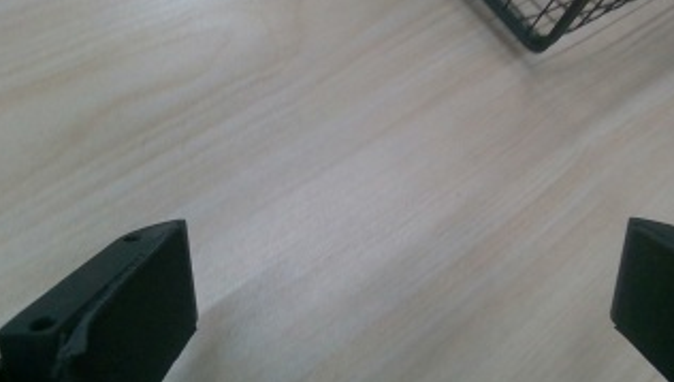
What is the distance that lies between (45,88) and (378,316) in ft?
0.39

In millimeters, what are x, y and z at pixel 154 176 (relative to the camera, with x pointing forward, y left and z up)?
(135, 52, 4)

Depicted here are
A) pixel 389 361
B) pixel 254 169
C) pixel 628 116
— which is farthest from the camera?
pixel 628 116

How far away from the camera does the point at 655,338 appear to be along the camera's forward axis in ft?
0.26

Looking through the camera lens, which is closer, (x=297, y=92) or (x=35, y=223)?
(x=35, y=223)

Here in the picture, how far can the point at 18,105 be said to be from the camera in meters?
0.14

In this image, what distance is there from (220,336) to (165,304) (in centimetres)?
3.9

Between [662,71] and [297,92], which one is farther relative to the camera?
[662,71]

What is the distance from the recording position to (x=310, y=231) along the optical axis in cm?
13.2

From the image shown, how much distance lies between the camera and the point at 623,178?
0.505 ft

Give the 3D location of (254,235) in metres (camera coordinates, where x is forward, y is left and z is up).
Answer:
(0.130, 0.023, -0.013)

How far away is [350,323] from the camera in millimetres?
122

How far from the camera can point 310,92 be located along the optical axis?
0.15 metres

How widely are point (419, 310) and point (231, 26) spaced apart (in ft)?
0.37

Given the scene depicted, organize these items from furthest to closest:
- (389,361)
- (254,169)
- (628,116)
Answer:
(628,116) → (254,169) → (389,361)

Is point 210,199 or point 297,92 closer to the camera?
point 210,199

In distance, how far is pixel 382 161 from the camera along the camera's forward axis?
146 mm

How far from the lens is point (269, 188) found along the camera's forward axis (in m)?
0.14

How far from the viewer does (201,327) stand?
0.384 ft

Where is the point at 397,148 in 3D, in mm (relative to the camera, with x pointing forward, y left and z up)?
(149, -20, 14)

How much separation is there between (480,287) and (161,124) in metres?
0.11

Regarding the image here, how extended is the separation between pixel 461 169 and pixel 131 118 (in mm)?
103
